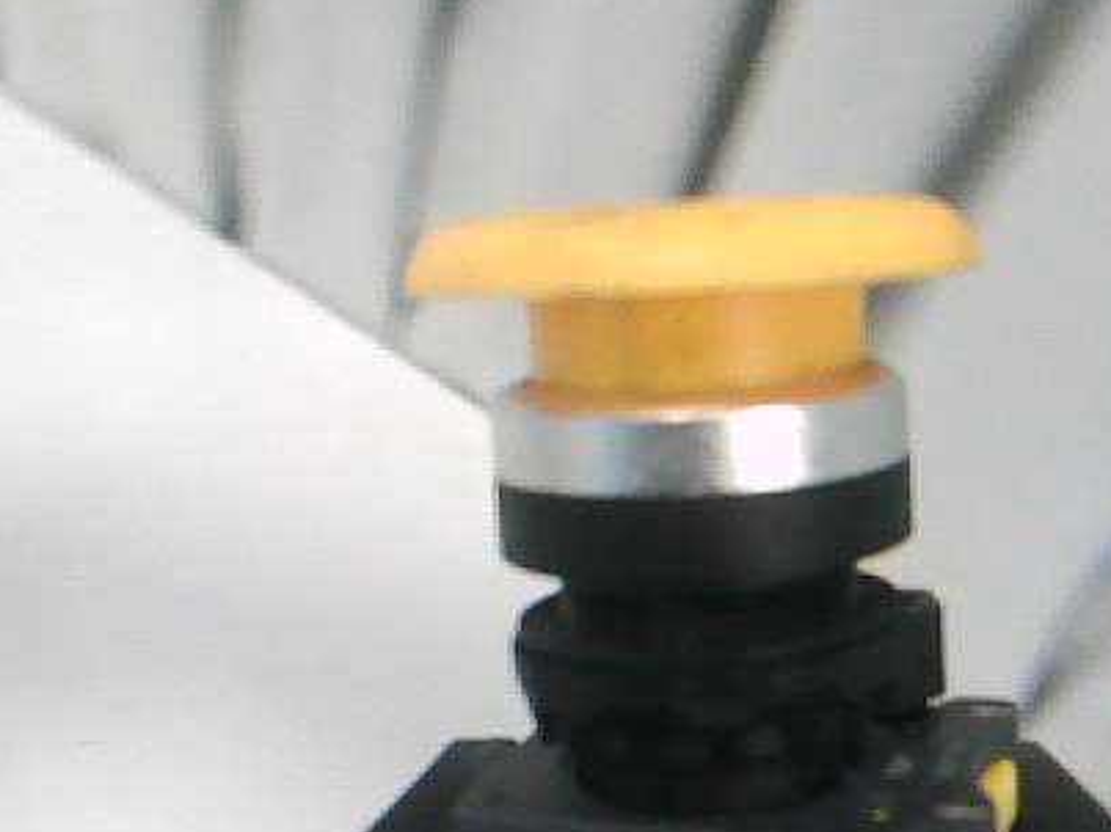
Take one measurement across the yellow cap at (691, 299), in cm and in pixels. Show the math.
Real size ~ 1.3 cm
Opposite edges: (687, 199), (696, 397)
Size in pixels = sqrt((696 - 687)**2 + (397 - 199)**2) = 198 px
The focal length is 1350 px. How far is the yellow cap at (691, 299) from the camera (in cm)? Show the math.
Depth = focal length * real size / size in pixels = 1350 * 1.3 / 198 = 8.9 cm
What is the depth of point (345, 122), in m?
0.553
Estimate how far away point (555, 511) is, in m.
0.093
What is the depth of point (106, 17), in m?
0.589
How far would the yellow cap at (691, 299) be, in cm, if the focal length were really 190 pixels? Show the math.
Depth = focal length * real size / size in pixels = 190 * 1.3 / 198 = 1.2 cm
